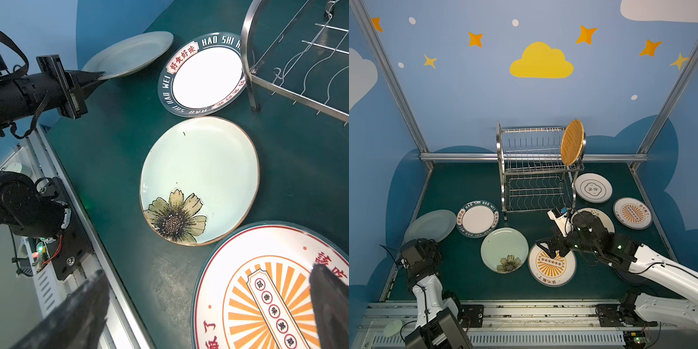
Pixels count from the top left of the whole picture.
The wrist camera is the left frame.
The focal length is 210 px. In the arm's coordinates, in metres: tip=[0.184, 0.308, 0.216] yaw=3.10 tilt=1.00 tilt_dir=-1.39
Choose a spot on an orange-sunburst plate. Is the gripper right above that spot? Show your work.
Orange-sunburst plate: pixel (269, 299)
Where the gripper would land: (255, 284)
Gap right in the picture ≈ 0.014 m
Gap up in the picture ≈ -0.013 m
Picture right, in the arm's axes = (cos(yaw), sin(yaw)) = (cos(3.10), sin(3.10)) = (-0.999, 0.042)
Picture up, in the arm's axes = (-sin(yaw), cos(yaw)) = (-0.042, -0.999)
Move = gap right · picture right + gap up · picture up = 0.014 · (-0.999, 0.042) + (-0.013) · (-0.042, -0.999) = (-0.013, 0.014) m
New position = tip + move = (0.184, 0.308) + (-0.013, 0.014) = (0.171, 0.322) m
Distance to move = √((-0.013)² + 0.014²) = 0.019 m
Lined up (within 0.02 m)? 0.019 < 0.02, so yes
